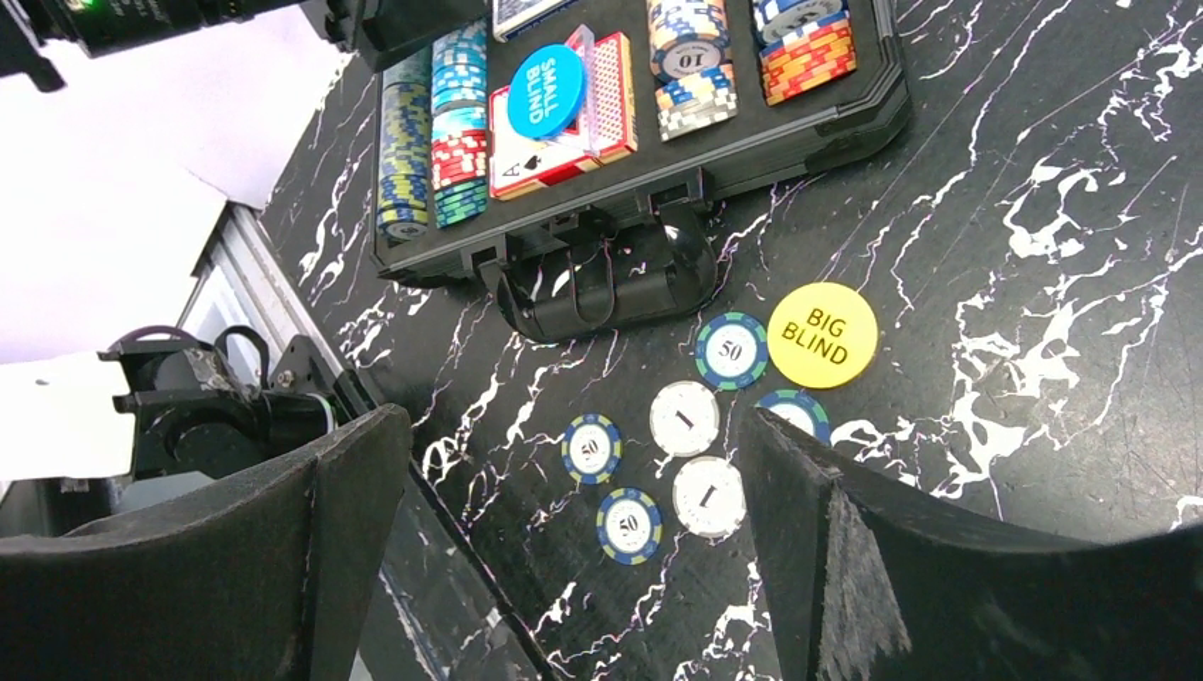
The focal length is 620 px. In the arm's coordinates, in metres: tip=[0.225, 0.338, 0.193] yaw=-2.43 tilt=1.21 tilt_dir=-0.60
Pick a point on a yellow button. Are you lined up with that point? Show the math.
Yellow button: pixel (824, 322)
Going straight down, the gripper lands at: (793, 460)
Gap right in the image ~ 0.022 m
Gap up in the image ~ 0.063 m
Image right, in the arm's axes = (cos(yaw), sin(yaw)) = (cos(-2.43), sin(-2.43)) = (-0.757, -0.653)
Image up, in the arm's axes = (-sin(yaw), cos(yaw)) = (0.653, -0.757)
Move = gap right * image right + gap up * image up = 0.022 * (-0.757, -0.653) + 0.063 * (0.653, -0.757) = (0.024, -0.062) m
Goal = tip + move = (0.225, 0.338) + (0.024, -0.062) = (0.249, 0.276) m
Distance to move = sqrt(0.024**2 + (-0.062)**2) = 0.066 m
Lined up (within 0.02 m)? 0.066 >= 0.02, so no
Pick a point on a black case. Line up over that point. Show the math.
Black case: pixel (795, 138)
Going straight down, the gripper lands at: (793, 460)
Gap right in the image ~ 0.030 m
Gap up in the image ~ 0.134 m
Image right, in the arm's axes = (cos(yaw), sin(yaw)) = (cos(-2.43), sin(-2.43)) = (-0.757, -0.653)
Image up, in the arm's axes = (-sin(yaw), cos(yaw)) = (0.653, -0.757)
Move = gap right * image right + gap up * image up = 0.030 * (-0.757, -0.653) + 0.134 * (0.653, -0.757) = (0.065, -0.121) m
Goal = tip + move = (0.225, 0.338) + (0.065, -0.121) = (0.290, 0.217) m
Distance to move = sqrt(0.065**2 + (-0.121)**2) = 0.137 m
Lined up before the move (within 0.02 m)? 0.137 >= 0.02, so no
